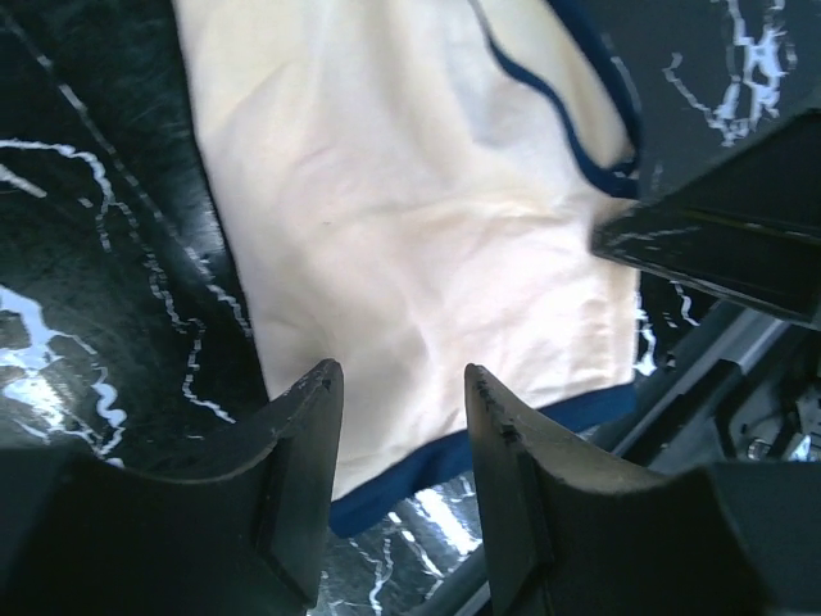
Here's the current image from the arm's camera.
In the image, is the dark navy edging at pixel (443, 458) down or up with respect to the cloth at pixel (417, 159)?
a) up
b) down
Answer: b) down
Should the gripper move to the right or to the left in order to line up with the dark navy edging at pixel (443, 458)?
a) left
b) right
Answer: b) right
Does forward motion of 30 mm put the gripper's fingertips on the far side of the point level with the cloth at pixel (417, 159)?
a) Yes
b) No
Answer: b) No
